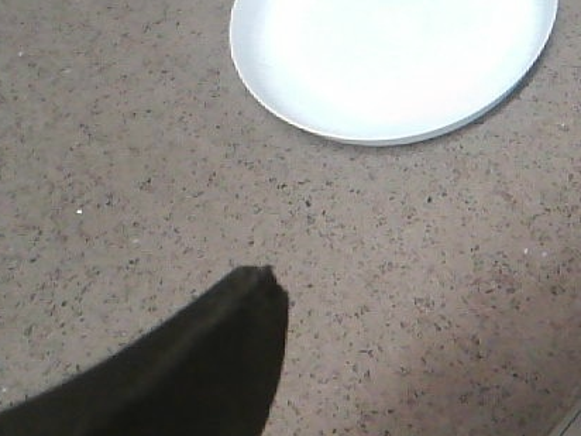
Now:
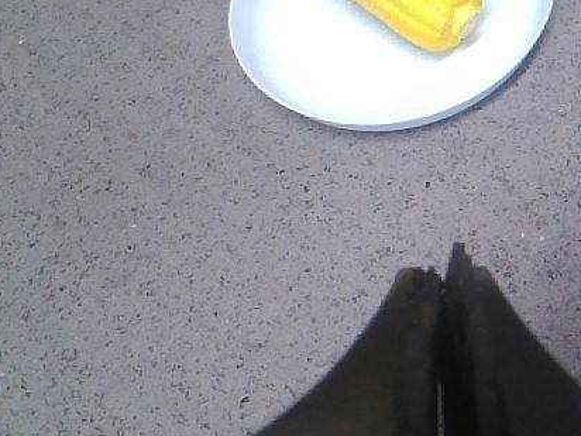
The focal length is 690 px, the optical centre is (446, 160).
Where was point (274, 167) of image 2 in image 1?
[275, 181]
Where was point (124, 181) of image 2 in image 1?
[126, 195]
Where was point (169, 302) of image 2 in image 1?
hidden
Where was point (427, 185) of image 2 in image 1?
[430, 200]
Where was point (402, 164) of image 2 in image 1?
[404, 178]
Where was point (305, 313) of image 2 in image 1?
[307, 329]
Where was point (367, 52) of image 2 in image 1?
[369, 65]
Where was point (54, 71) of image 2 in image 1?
[54, 83]
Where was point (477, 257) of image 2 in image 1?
[479, 273]
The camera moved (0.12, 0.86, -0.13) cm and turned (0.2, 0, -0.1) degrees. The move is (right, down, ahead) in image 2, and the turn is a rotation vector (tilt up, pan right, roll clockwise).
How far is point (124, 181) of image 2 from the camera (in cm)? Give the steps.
In image 1: (126, 195)
Lens distortion: small
Without the rotation = (126, 195) rotated by (-0.2, 0, 0.1) degrees = (126, 197)
Disparity in y = 197 - 181 = 16 px
Pixels from centre = 197 - 160 = 37 px
Depth = (focal length · move down - pixels from centre · move ahead) / disparity = (690 · 0.86 - 37 · (-0.13)) / 16 = (593.4 - (-4.81)) / 16 = 598.21 / 16 = 37.4 cm
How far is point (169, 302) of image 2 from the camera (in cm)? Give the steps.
In image 1: hidden, so can't triangulate
Depth by eye ≈ 32.6 cm
